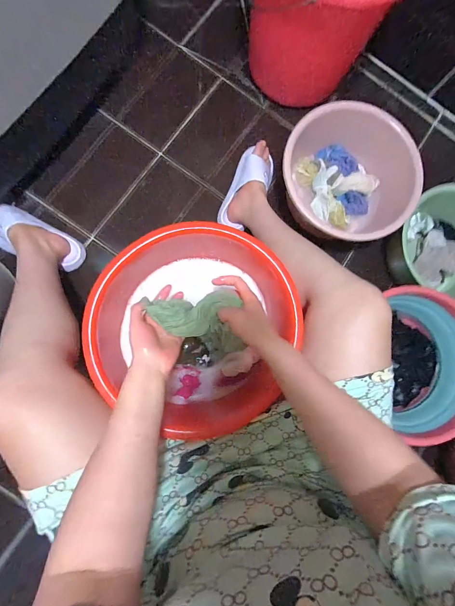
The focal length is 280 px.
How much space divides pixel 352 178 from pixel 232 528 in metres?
0.828

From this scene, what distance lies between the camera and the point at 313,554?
10.54 inches

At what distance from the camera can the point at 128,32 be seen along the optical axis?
70.9cm

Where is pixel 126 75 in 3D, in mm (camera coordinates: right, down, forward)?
(-271, -608, 750)

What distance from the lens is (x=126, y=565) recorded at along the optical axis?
11.11 inches

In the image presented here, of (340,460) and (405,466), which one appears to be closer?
(405,466)

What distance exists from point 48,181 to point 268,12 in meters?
0.705

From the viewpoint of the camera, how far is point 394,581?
0.792 ft

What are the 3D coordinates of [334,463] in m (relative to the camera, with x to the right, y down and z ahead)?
(0.131, 0.197, 0.344)

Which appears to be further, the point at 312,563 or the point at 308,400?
the point at 308,400

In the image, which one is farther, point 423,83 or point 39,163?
point 423,83

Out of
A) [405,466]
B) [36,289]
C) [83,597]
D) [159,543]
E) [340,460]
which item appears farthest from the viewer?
[36,289]

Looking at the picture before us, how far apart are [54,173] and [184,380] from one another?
647mm

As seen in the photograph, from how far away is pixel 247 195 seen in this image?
2.324 feet

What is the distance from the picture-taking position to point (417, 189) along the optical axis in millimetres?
704

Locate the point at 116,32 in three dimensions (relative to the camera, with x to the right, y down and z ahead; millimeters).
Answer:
(-272, -664, 688)

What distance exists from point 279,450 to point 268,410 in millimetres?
64

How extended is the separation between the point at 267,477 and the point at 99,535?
9.80 inches

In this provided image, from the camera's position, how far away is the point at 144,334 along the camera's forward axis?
0.413 m

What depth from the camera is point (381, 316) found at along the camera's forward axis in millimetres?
452

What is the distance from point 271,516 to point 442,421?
0.596m

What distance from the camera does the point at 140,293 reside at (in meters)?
0.576

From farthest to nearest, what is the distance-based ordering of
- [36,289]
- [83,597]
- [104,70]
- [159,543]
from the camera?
[104,70] > [36,289] > [159,543] > [83,597]
